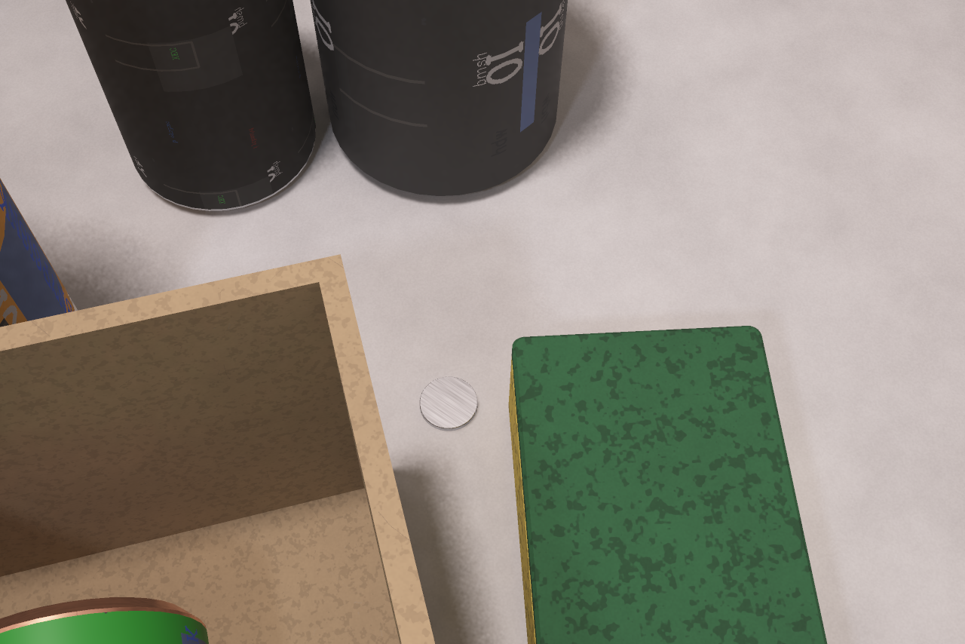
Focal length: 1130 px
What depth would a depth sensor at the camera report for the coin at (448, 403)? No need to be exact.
Approximately 36 cm
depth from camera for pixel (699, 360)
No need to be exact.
Approximately 32 cm
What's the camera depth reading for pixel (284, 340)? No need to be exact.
Approximately 26 cm
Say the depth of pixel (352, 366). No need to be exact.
Approximately 23 cm
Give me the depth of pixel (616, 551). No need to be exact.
Approximately 29 cm
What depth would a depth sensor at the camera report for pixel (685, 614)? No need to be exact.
Approximately 29 cm
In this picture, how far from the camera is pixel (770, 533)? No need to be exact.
Approximately 30 cm
